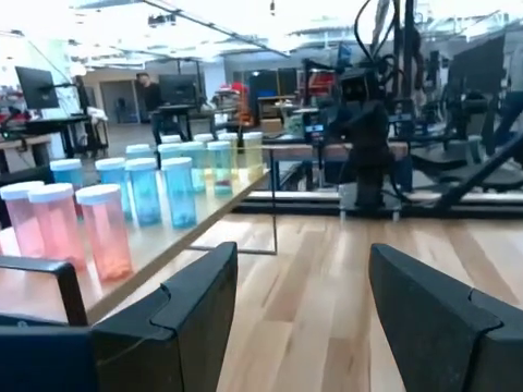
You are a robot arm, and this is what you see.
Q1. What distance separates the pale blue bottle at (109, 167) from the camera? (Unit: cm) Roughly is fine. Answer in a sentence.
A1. Judging by eye, the pale blue bottle at (109, 167) is 33 centimeters from the camera.

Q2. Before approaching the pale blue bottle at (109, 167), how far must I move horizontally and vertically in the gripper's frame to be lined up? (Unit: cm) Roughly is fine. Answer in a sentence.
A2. To line the gripper up with the pale blue bottle at (109, 167) in its own frame, it should move 17 centimeters left and 3 centimeters down.

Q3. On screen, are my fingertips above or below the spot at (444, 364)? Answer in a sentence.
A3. The fingertips appear above the spot at (444, 364) in the picture.

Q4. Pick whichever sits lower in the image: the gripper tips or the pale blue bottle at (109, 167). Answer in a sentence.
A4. In the image, the gripper tips appear lower than the pale blue bottle at (109, 167).

